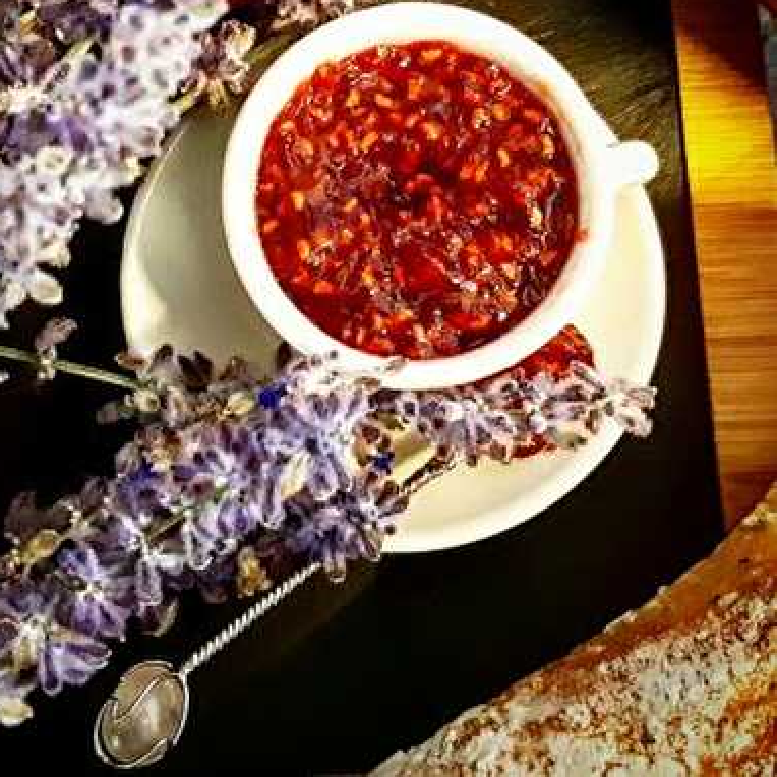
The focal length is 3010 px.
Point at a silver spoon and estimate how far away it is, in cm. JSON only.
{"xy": [169, 694], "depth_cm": 61.3}
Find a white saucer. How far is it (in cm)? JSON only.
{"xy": [230, 324], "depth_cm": 62.1}
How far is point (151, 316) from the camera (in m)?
0.619
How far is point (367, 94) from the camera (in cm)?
60.6
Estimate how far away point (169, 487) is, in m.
0.545
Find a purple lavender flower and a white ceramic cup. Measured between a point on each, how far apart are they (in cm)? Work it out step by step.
Purple lavender flower: at (519, 413), depth ≈ 58.0 cm
White ceramic cup: at (523, 68), depth ≈ 60.2 cm
Offset across the image ≈ 6.8 cm
Depth offset = 60.2 − 58.0 = 2.2 cm
Distance = √(offset across the image² + depth offset²) = √(6.8² + 2.2²) = 7.1 cm
